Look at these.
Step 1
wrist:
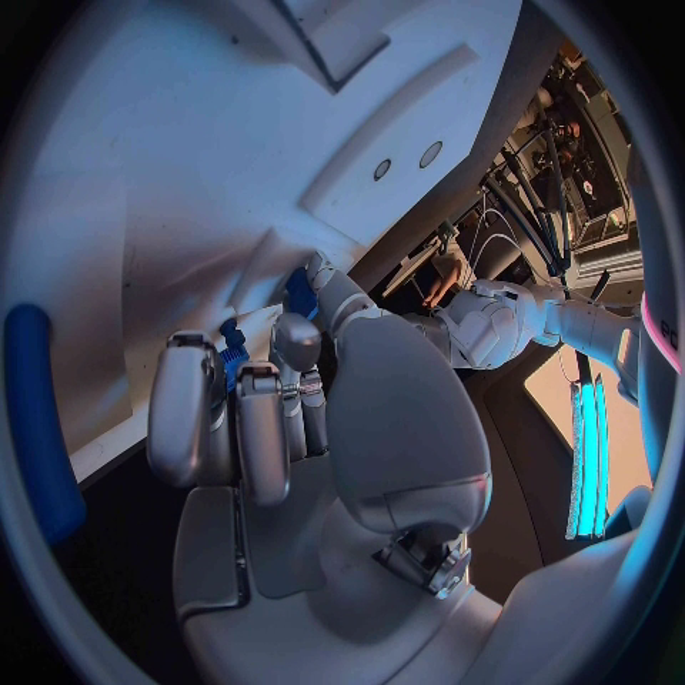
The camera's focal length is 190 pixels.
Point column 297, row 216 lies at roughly 0.091 m from the camera.
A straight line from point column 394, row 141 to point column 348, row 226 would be 0.054 m long.
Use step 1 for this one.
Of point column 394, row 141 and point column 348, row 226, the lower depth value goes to point column 394, row 141.
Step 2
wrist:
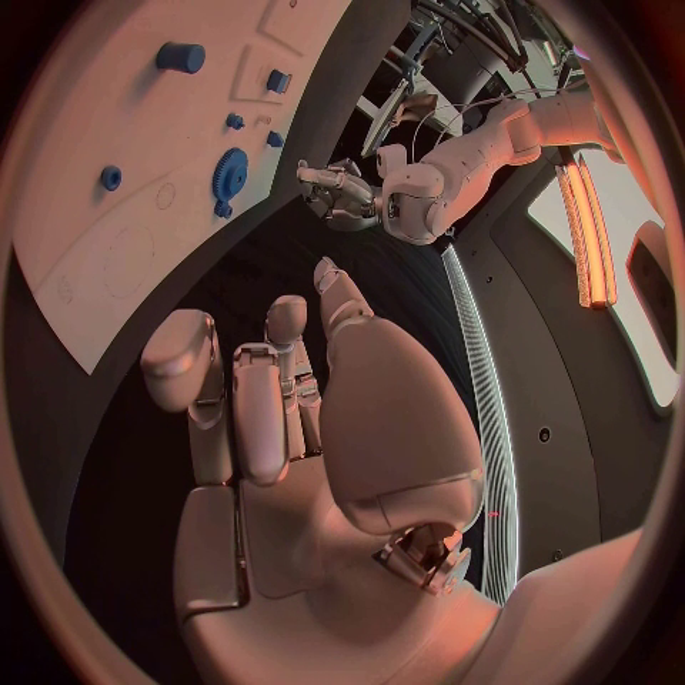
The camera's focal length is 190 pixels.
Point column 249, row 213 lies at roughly 0.326 m from the camera.
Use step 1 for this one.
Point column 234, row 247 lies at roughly 0.077 m from the camera.
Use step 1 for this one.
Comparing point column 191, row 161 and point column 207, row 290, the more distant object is point column 207, row 290.
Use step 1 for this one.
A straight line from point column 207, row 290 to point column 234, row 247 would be 0.024 m long.
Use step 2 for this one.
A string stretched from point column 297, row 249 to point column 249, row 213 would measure 0.681 m.
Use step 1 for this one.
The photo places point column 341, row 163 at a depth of 0.074 m.
